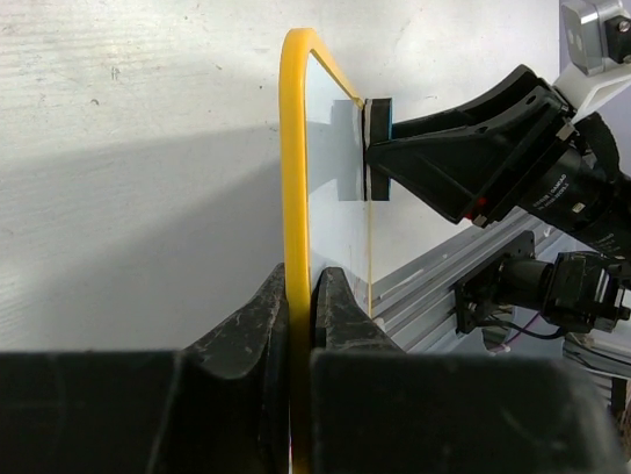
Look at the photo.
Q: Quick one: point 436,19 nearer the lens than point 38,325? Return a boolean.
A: False
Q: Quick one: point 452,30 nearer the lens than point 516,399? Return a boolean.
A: False
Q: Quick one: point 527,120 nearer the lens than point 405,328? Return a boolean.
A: True
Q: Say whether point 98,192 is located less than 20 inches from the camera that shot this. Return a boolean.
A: True
